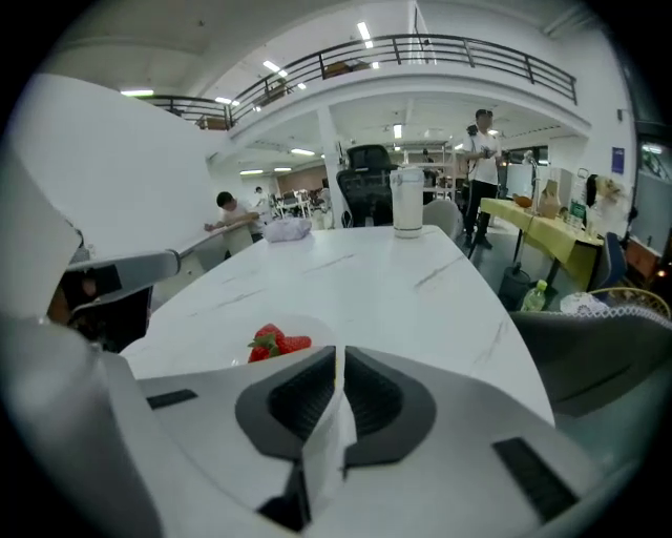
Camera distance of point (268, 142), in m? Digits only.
3.236
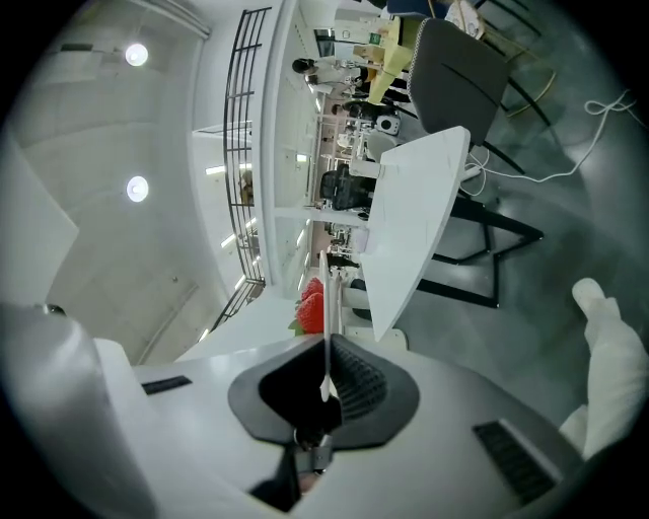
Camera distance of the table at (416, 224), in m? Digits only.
0.397
